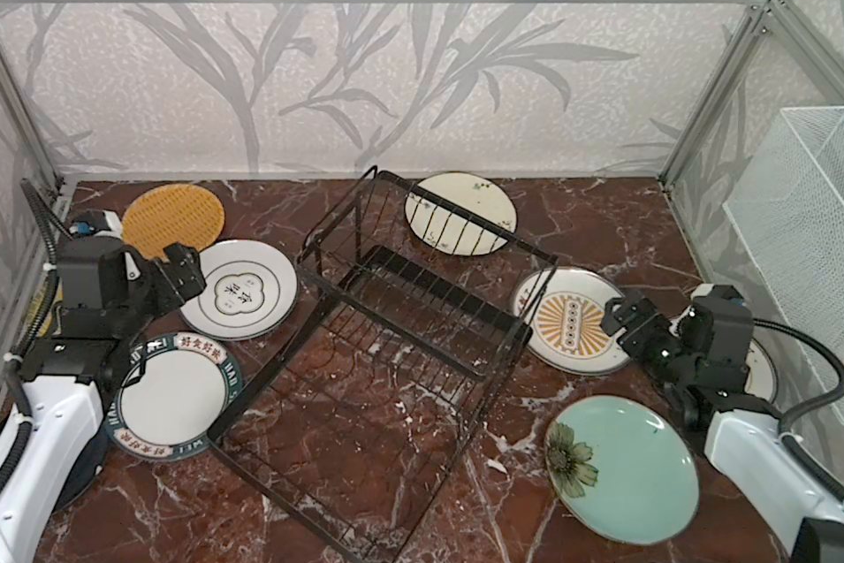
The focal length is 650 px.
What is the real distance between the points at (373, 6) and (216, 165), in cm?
44.8
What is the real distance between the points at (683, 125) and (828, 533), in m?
0.921
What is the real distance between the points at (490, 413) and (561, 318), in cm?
21.4
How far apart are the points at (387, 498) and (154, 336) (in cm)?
42.5
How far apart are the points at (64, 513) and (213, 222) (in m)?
0.516
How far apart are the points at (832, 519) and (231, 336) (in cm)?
76.1
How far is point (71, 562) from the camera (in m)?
0.819
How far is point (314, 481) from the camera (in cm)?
87.4
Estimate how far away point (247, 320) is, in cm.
104.9
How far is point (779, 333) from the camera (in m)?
0.763
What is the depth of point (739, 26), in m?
1.041
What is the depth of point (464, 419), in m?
0.939
